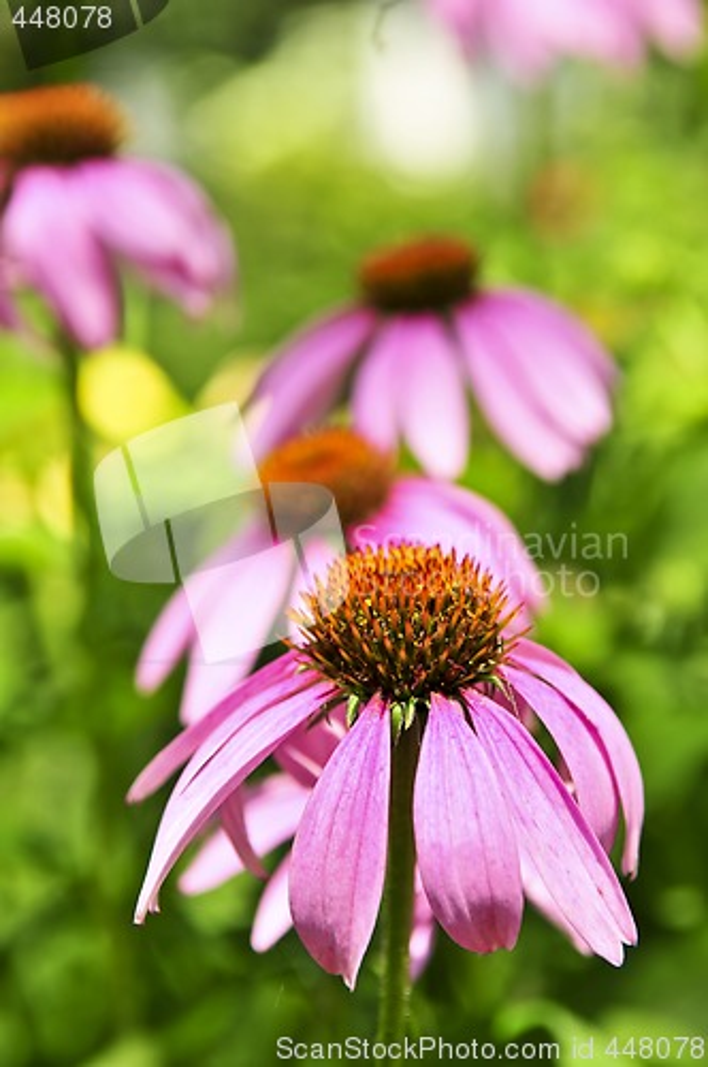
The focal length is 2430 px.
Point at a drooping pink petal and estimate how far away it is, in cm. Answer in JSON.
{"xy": [344, 848], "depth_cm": 35.1}
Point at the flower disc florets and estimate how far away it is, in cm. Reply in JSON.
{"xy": [406, 624], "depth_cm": 38.8}
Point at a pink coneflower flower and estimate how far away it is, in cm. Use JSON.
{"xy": [448, 754], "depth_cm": 36.0}
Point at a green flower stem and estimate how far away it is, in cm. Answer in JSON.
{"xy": [399, 890], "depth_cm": 37.6}
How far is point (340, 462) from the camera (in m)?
0.533
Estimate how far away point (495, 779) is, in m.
0.356
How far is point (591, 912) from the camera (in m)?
0.349
